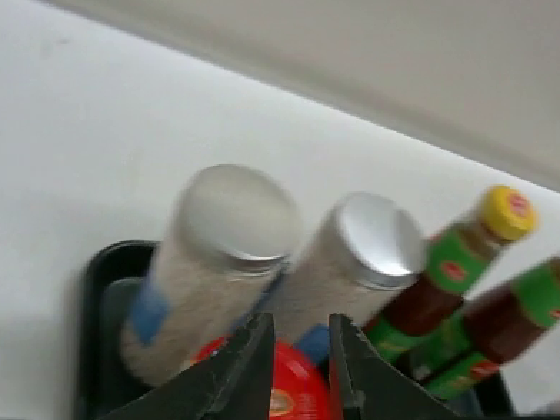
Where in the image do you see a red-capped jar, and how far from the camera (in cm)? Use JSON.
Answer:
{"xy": [296, 415], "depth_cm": 22.2}

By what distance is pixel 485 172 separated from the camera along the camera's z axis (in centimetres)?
72.0

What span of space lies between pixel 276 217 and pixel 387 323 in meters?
0.132

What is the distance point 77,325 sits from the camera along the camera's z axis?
13.87 inches

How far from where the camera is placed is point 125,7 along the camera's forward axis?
58.8cm

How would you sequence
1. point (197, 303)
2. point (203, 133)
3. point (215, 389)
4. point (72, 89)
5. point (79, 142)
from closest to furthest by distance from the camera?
point (215, 389)
point (197, 303)
point (79, 142)
point (72, 89)
point (203, 133)

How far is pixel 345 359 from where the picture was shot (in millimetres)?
106

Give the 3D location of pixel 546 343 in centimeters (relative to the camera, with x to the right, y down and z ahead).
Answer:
(27.9, 13.9, 55.3)

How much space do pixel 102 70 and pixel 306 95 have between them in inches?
8.87

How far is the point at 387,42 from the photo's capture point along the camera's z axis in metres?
0.624

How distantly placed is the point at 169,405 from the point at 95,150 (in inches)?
15.55

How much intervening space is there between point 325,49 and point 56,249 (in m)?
0.377

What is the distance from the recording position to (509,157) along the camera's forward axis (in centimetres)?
76.5

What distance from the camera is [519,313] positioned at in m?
0.352

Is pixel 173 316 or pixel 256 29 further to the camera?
pixel 256 29

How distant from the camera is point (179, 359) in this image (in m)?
0.317

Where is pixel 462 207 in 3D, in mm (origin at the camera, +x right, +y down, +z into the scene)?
(214, -2, 642)
